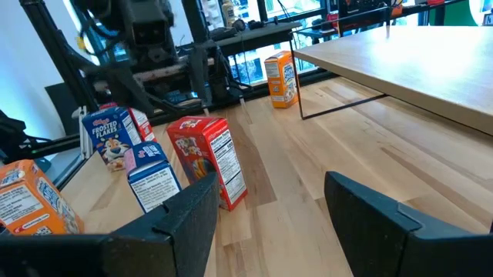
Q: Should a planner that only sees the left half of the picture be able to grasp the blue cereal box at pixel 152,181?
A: yes
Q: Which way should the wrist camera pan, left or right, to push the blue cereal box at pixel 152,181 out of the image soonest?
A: right
